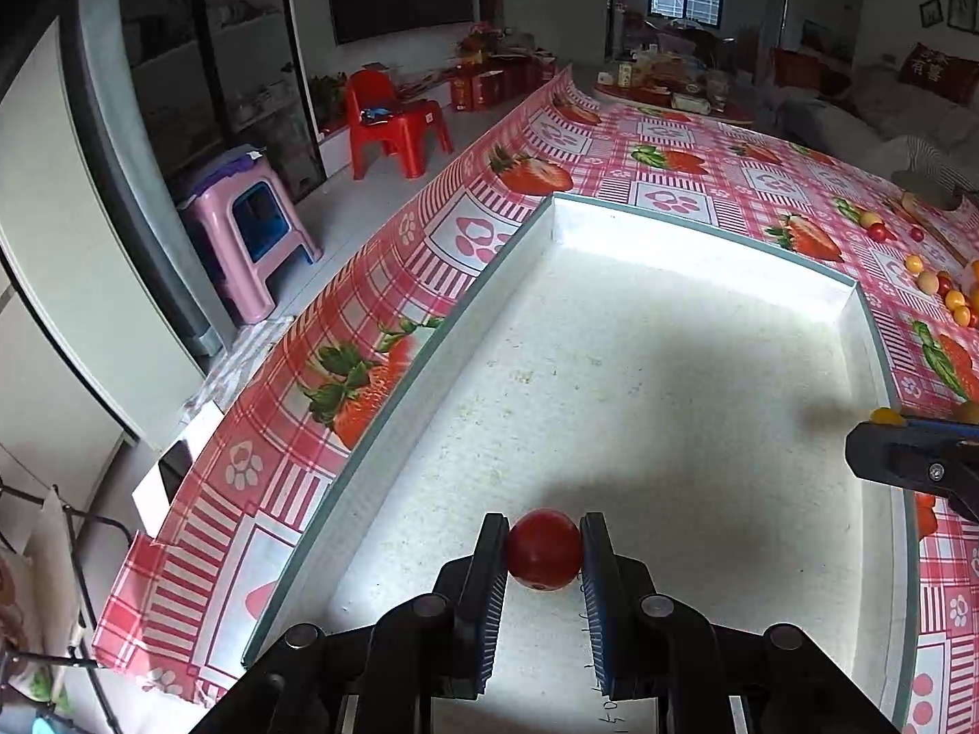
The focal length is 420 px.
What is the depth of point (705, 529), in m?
0.152
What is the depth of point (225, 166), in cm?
77.3
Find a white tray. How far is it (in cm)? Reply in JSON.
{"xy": [679, 379], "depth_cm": 19.5}
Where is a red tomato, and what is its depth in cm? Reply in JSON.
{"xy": [546, 543], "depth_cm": 11.2}
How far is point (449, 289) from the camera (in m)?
0.230
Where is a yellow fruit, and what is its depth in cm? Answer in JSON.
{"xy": [888, 414], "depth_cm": 12.2}
